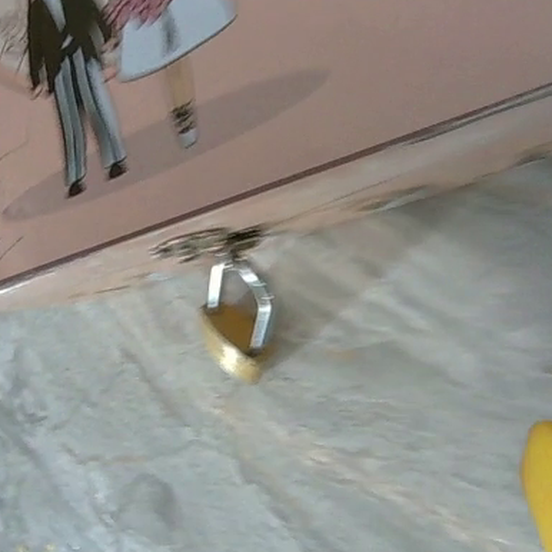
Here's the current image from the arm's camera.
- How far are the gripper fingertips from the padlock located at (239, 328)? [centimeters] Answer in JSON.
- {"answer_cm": 11.2}
